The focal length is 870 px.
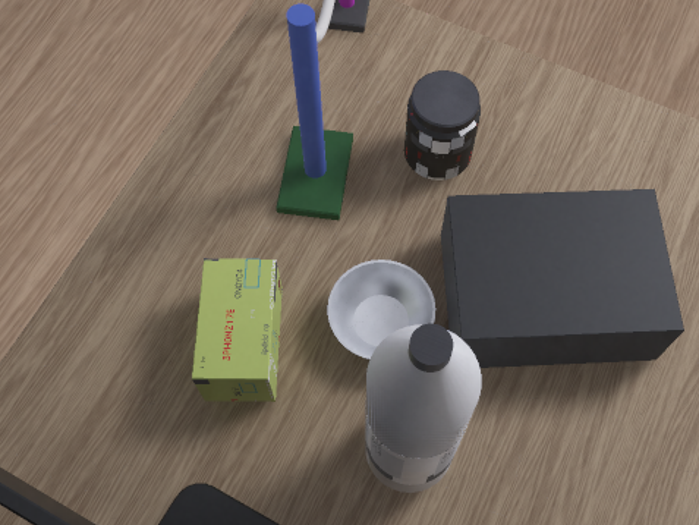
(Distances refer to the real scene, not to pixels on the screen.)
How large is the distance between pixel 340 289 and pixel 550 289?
0.218 m

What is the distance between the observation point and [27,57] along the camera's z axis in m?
2.229

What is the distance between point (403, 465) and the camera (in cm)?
74.1

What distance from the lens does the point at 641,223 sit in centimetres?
86.9

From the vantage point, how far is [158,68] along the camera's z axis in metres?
2.212

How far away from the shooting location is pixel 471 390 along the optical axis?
0.639 m

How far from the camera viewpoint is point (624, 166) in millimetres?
1003

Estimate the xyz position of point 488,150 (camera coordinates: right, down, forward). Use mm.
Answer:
(164, -132, 1014)

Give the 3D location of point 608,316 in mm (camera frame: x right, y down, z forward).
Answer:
(251, 52, 827)

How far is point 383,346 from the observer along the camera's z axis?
0.657 meters

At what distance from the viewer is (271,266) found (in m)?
0.871

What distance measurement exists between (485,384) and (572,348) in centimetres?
9.9

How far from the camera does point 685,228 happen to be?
0.968m

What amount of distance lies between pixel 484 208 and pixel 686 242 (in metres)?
0.258

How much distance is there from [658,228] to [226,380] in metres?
0.456

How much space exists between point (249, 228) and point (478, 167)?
0.893 feet

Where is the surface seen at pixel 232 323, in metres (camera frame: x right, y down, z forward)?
(-0.113, 0.059, 0.846)
